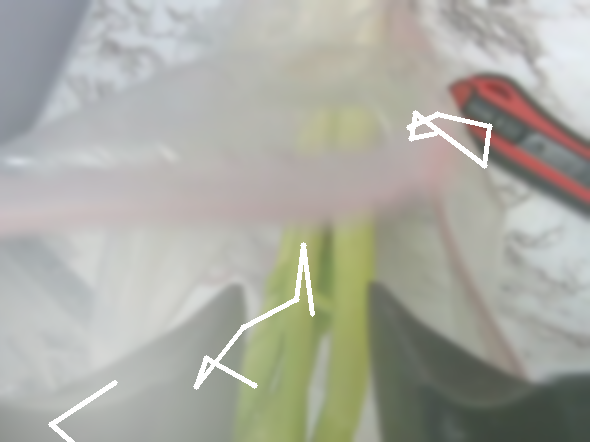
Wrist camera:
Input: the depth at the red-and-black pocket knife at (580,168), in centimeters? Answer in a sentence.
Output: Measured from the camera, the red-and-black pocket knife at (580,168) is 23.4 cm away.
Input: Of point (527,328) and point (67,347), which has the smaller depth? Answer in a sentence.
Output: When point (527,328) and point (67,347) are compared by distance to the camera, the closer is point (527,328).
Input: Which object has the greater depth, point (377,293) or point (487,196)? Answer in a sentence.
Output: From the camera's viewpoint, the farther of point (377,293) and point (487,196) is point (487,196).
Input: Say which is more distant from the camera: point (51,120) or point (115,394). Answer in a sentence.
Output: From the camera's viewpoint, the farther of point (51,120) and point (115,394) is point (51,120).
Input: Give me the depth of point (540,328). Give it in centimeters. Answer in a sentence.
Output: Point (540,328) has a depth from the camera of 24.8 cm.
